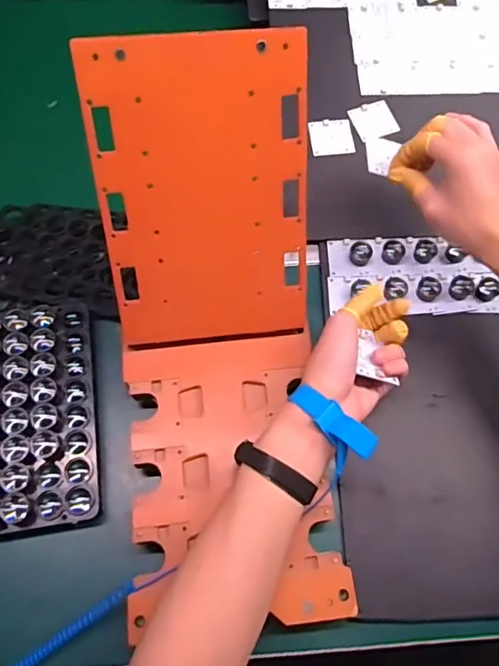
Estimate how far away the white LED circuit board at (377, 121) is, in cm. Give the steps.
Endpoints: (355, 129), (392, 113)
Real size ~ 4.7 cm
Apparent size = sqrt((392 - 355)**2 + (129 - 113)**2) = 40 px
Focal length ~ 520 px
Distance from the camera = focal length * real size / apparent size = 520 * 4.7 / 40 = 61.1 cm
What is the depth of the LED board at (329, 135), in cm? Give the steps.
Endpoints: (309, 138), (353, 138)
Real size ~ 5.0 cm
Apparent size = 353 - 309 = 44 px
Distance from the camera = focal length * real size / apparent size = 520 * 5.0 / 44 = 59.1 cm
